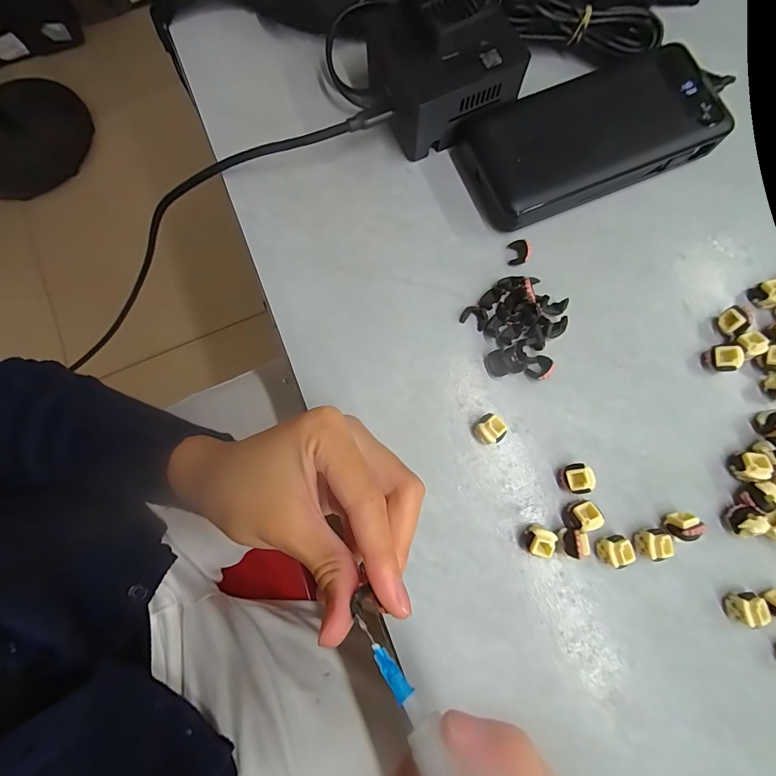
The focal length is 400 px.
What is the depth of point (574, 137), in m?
0.24
